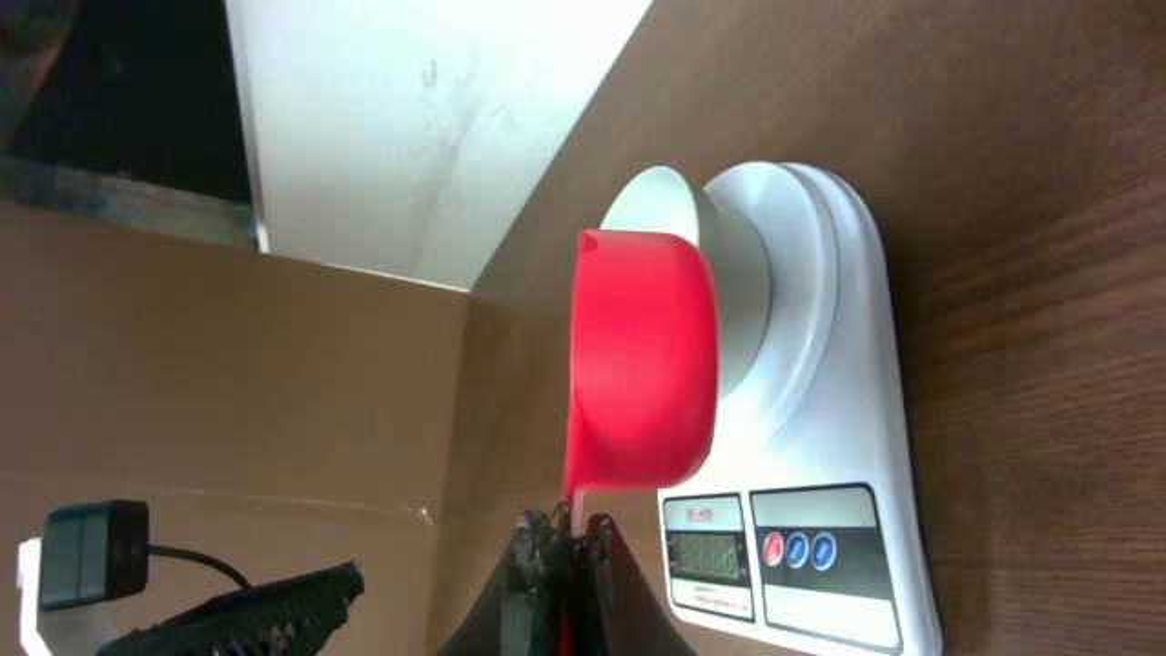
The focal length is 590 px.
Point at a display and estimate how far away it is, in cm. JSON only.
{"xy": [705, 553], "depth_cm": 29.1}
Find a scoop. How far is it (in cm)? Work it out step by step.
Location: (642, 409)
Edges: (639, 487), (649, 234)
Size in pixels = √((649 - 639)² + (487 - 234)²) = 253 px
Physical size ≈ 4.9 cm
Distance = focal length · physical size / size in pixels = 590 · 4.9 / 253 = 11.4 cm
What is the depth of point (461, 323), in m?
1.105
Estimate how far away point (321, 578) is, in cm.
32.9
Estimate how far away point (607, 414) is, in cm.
10.5
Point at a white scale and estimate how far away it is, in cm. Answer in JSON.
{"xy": [795, 571], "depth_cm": 23.6}
